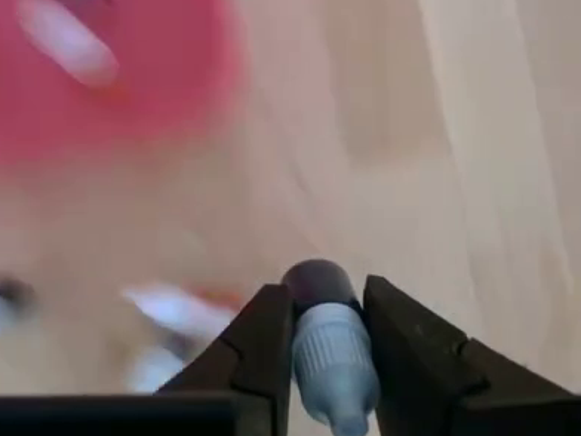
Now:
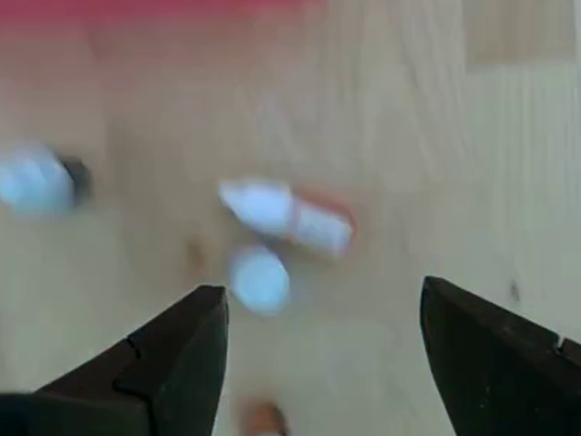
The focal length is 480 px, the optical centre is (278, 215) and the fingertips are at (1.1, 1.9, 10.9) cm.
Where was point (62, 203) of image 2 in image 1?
[1, 323]
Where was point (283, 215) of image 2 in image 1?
[183, 313]
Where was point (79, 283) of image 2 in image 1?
[22, 386]
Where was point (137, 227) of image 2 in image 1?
[68, 333]
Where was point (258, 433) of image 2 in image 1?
out of view
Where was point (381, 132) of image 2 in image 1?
[274, 232]
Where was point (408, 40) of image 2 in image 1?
[291, 149]
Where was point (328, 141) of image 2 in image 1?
[225, 244]
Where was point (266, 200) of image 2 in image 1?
[169, 303]
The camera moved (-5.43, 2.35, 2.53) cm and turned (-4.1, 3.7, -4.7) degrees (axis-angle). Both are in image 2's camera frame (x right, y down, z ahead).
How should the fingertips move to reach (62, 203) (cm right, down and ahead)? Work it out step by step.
Same point in image 1: (1, 323)
Lens distortion: small
With the camera's turn undone = (1, 323) rotated by (4.1, -3.7, 4.7) degrees = (-45, 266)
Parallax in x = -45 − 62 = -107 px
Pixels from centre = -45 − 278 = -323 px
Depth = (focal length × move right − pixels from centre × move ahead) ÷ parallax = (480 × (-5.43) − (-323) × 2.53) ÷ (-107) = (-2606.4 − (-817.19)) ÷ (-107) = -1789.21 ÷ (-107) = 16.7 cm
Right of the camera = (x − centre x) × depth ÷ focal length = (62 − 278) × 16.7 ÷ 480 = -7.5 cm
Down from the camera = (y − centre y) × depth ÷ focal length = (203 − 215) × 16.7 ÷ 480 = -0.4 cm
Offset = (right, down, depth) − fingertips = (-7.5, -0.4, 16.7) − (1.1, 1.9, 10.9) = (-8.6, -2.3, 5.8) cm
Between the fingers? no
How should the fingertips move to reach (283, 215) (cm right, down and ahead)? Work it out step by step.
Same point in image 1: (183, 313)
Lens distortion: small
With the camera's turn undone = (183, 313) rotated by (4.1, -3.7, 4.7) degrees = (145, 270)
Parallax in x = 145 − 283 = -138 px
Pixels from centre = 145 − 278 = -133 px
Depth = (focal length × move right − pixels from centre × move ahead) ÷ parallax = (480 × (-5.43) − (-133) × 2.53) ÷ (-138) = (-2606.4 − (-336.49)) ÷ (-138) = -2269.91 ÷ (-138) = 16.4 cm
Right of the camera = (x − centre x) × depth ÷ focal length = (283 − 278) × 16.4 ÷ 480 = 0.2 cm
Down from the camera = (y − centre y) × depth ÷ focal length = (215 − 215) × 16.4 ÷ 480 = 0.0 cm
Offset = (right, down, depth) − fingertips = (0.2, 0.0, 16.4) − (1.1, 1.9, 10.9) = (-0.9, -1.9, 5.5) cm
Between the fingers? no
